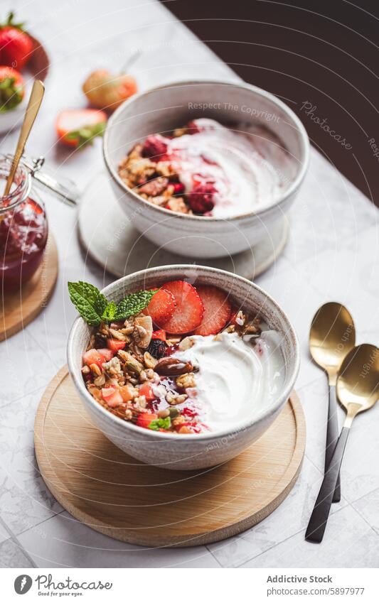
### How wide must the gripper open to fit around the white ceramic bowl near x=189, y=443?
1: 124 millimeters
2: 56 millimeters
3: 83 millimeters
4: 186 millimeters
1

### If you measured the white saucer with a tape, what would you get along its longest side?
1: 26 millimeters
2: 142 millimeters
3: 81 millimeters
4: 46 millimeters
2

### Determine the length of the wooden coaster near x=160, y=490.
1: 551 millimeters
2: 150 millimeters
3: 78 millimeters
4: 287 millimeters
2

